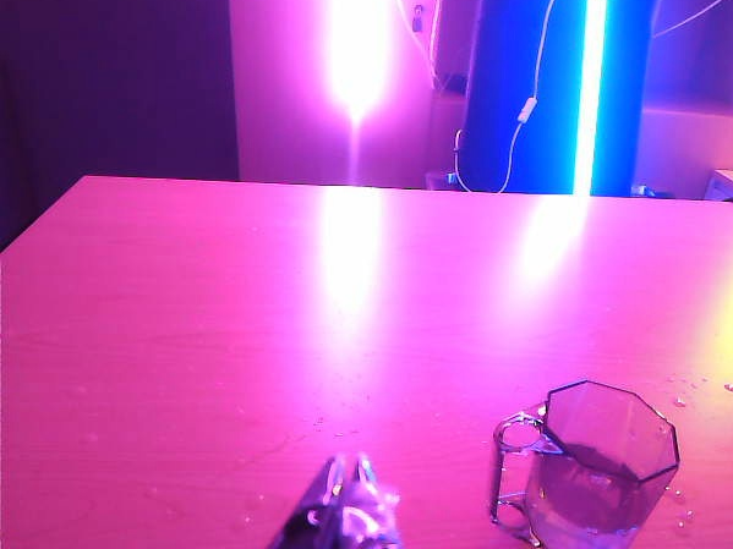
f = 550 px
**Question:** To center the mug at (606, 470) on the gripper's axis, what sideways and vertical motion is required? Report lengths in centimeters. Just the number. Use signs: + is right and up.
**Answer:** 12.1, -17.4

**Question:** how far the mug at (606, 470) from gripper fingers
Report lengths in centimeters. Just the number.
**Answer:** 26.0

